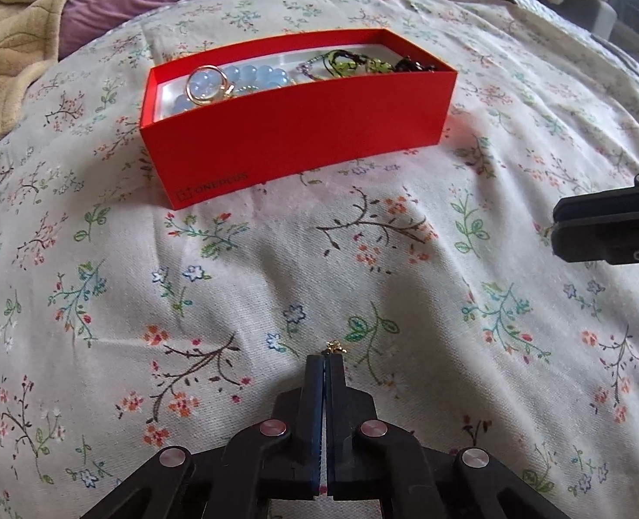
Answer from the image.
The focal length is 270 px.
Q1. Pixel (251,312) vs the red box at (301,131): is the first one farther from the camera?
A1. No

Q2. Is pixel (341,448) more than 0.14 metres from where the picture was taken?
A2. No

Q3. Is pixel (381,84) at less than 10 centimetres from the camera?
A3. No

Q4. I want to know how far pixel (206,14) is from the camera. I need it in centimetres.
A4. I'd say 29.5 centimetres.

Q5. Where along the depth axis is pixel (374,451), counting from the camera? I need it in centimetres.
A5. 6.7 centimetres or so.

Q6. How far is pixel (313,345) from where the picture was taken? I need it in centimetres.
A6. 12.6 centimetres from the camera.

